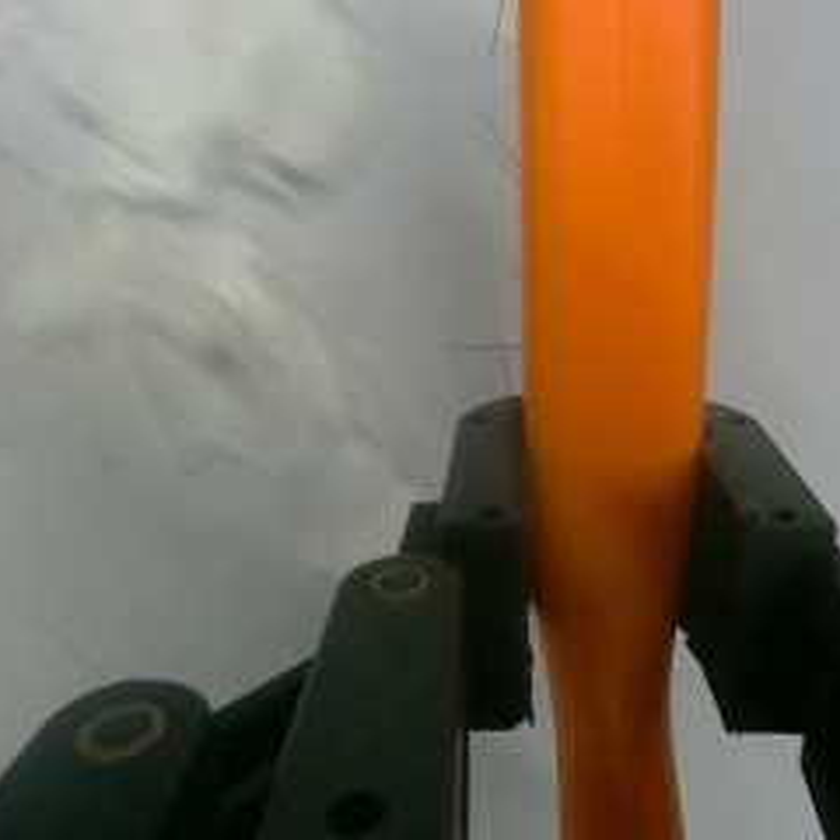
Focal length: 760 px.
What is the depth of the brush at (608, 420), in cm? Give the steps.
Physical size ≈ 2.1 cm
Edges: (523, 420), (701, 420)
Apparent size = 701 - 523 = 178 px
Depth = focal length × physical size / apparent size = 760 × 2.1 / 178 = 9.0 cm
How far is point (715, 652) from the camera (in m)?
0.08
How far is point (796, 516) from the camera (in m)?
0.08
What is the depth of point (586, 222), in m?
0.08
